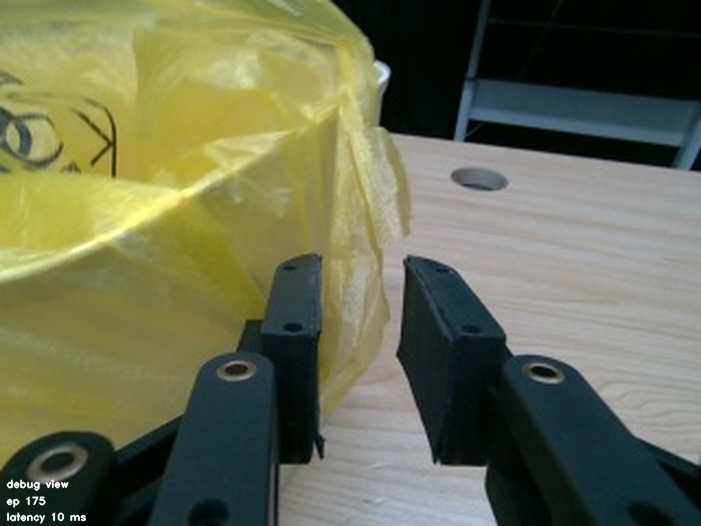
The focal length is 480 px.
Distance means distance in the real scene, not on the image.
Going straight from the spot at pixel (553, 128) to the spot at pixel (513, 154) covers 54.8 inches.
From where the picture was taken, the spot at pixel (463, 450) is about 3.1 inches away.
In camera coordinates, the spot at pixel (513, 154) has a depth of 19.0 inches.
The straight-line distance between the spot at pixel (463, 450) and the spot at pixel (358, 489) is 4.9 inches.
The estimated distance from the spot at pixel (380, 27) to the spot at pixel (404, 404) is 77.6 inches.
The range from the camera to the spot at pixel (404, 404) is 8.8 inches.
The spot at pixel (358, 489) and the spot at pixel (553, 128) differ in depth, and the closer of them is the spot at pixel (358, 489).
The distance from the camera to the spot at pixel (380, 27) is 75.4 inches.
